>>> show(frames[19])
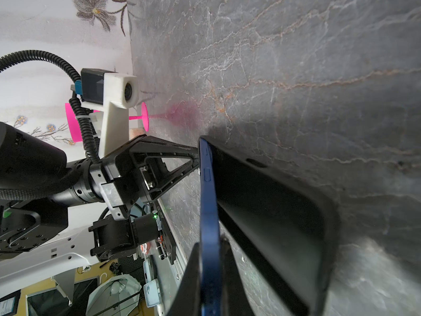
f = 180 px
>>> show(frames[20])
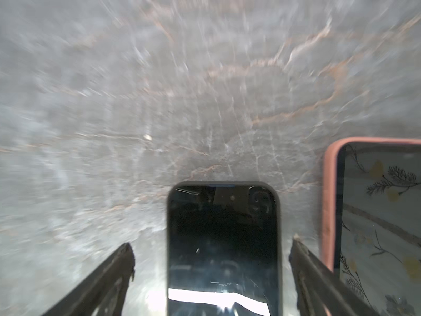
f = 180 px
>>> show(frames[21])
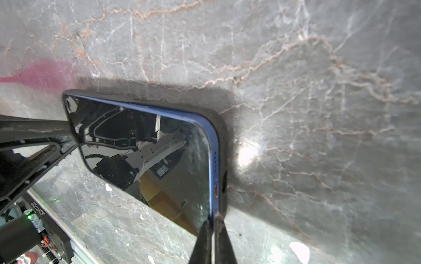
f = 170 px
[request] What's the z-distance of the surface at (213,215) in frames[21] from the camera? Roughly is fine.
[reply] Close to 4 in.
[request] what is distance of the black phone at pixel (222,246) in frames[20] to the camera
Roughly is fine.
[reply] It's roughly 5 in from the lens.
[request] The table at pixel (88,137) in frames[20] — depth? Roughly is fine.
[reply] Looks like 5 in.
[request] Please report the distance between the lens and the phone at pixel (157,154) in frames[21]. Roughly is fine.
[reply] Maybe 4 in.
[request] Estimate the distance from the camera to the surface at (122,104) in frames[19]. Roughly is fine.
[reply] Looks like 7 in.
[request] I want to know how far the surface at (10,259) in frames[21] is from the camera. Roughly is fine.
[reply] It's roughly 12 in from the lens.
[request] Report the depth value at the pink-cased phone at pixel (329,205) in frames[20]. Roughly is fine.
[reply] Somewhere near 4 in.
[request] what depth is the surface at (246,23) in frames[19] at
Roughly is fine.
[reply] Roughly 5 in from the viewpoint.
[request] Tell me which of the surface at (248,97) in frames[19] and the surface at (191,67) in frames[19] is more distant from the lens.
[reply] The surface at (191,67) in frames[19] is farther.
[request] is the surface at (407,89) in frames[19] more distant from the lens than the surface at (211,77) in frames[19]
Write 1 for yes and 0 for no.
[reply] 0
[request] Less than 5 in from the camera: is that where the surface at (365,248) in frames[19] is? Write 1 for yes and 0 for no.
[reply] 1
